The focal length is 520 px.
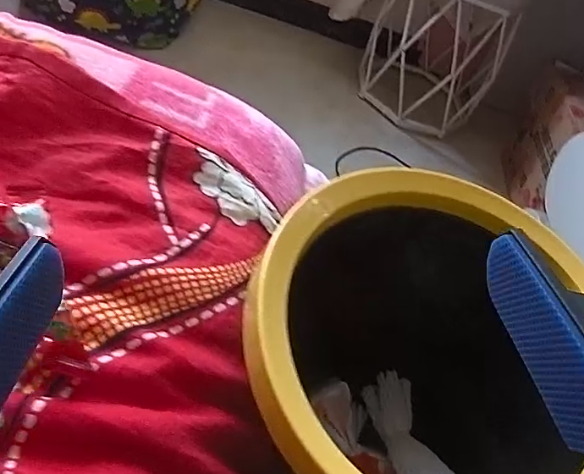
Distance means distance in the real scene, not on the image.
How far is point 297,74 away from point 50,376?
1.244 m

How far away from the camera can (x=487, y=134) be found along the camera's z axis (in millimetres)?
1414

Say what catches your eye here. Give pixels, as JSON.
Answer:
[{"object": "white wire stool", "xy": [438, 63]}]

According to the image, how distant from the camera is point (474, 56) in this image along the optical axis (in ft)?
3.948

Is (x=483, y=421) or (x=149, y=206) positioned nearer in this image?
(x=149, y=206)

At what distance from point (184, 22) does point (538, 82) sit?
99.0 centimetres

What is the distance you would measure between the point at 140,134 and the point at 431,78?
1.234 m

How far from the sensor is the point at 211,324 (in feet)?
0.908

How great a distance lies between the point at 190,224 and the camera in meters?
0.306

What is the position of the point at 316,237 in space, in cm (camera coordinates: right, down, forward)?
(1.5, 0.0, 31.9)

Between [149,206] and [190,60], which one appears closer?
[149,206]

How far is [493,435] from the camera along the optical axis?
391 millimetres

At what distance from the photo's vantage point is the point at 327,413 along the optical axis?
1.370 ft

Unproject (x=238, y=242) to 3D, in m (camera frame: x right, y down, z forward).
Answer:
(-0.032, 0.004, 0.318)

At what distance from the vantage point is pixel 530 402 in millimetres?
363

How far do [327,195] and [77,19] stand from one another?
1.079 metres

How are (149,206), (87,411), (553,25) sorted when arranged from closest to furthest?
(87,411) < (149,206) < (553,25)

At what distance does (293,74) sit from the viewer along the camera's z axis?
1.338 meters
